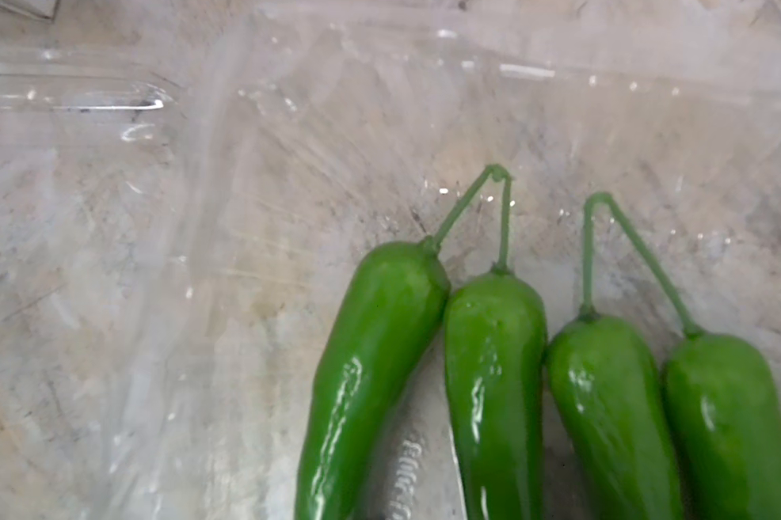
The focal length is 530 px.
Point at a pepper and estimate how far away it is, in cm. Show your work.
Pixel: (493, 320)
Opposite edges: (457, 459), (541, 458)
Size in the image = √((541 - 457)² + (459 - 458)²) = 84 px
True size ≈ 1.6 cm
Distance from the camera = focal length · true size / size in the image = 530 · 1.6 / 84 = 10.1 cm
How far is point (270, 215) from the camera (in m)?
0.14
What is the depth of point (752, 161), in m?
0.12
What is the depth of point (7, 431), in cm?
14.7
